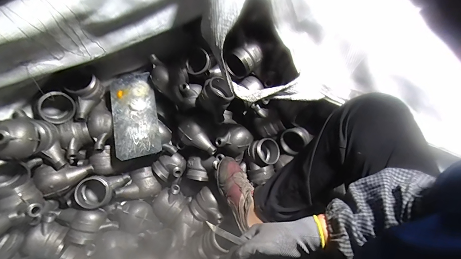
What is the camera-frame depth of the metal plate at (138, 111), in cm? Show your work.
Edges: (130, 74), (139, 157)
Real size across the line of sight ≈ 22.4 cm
Apparent size = √((139 - 130)² + (157 - 74)²) = 83 px
Focal length ≈ 250 px
Depth = focal length × real size / apparent size = 250 × 22.4 / 83 = 67.5 cm
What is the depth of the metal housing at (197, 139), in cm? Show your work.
Edges: (179, 123), (215, 152)
Real size across the line of sight ≈ 12.5 cm
Apparent size = √((215 - 179)² + (152 - 123)²) = 46 px
Depth = focal length × real size / apparent size = 250 × 12.5 / 46 = 67.9 cm
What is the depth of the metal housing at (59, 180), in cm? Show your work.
Edges: (34, 171), (94, 171)
Real size across the line of sight ≈ 14.9 cm
Apparent size = 94 - 34 = 60 px
Depth = focal length × real size / apparent size = 250 × 14.9 / 60 = 62.1 cm
